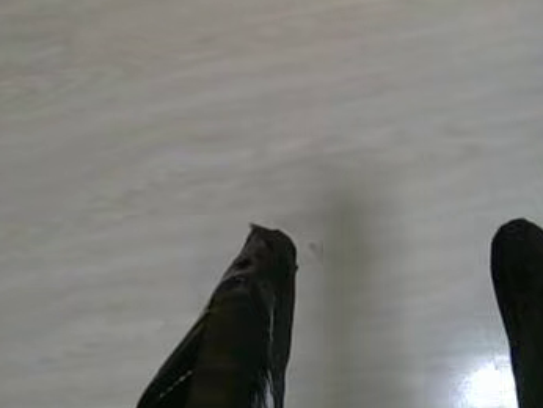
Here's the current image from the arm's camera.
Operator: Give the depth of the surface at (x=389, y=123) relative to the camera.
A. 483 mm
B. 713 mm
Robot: B
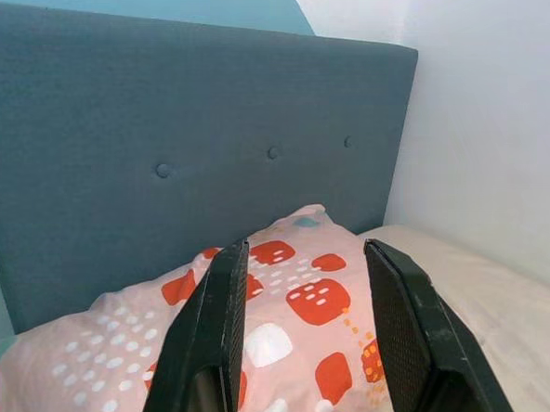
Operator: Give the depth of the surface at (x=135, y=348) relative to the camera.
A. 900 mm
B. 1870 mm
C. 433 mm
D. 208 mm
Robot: C
